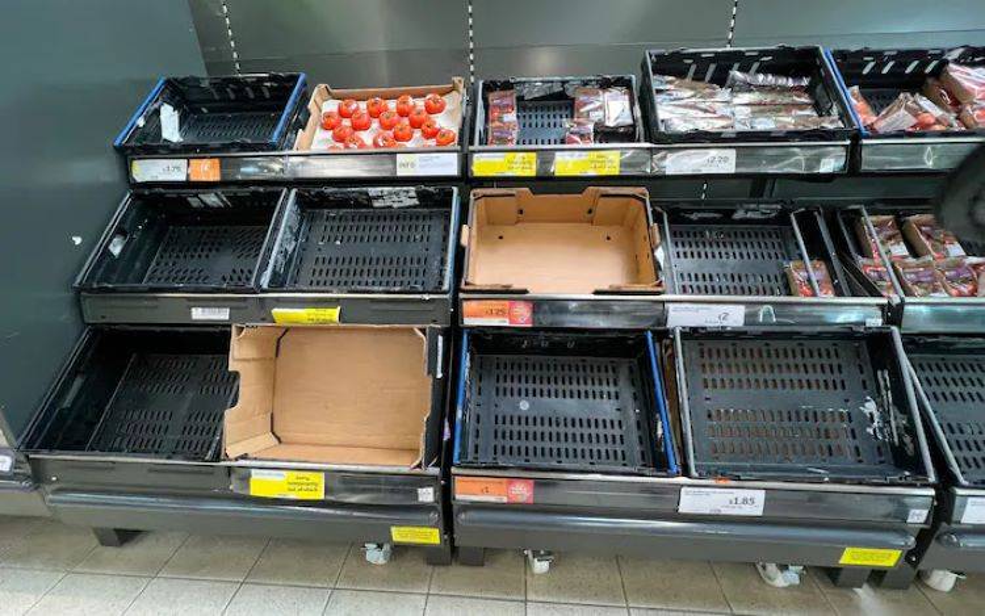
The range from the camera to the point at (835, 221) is 114.2 cm.
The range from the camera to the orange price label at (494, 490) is 88.6 cm.
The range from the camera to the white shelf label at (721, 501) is 86.5 cm.
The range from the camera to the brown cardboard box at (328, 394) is 112.7 cm.
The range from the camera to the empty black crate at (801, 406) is 98.6 cm.
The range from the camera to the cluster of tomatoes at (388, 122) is 126.0 cm.
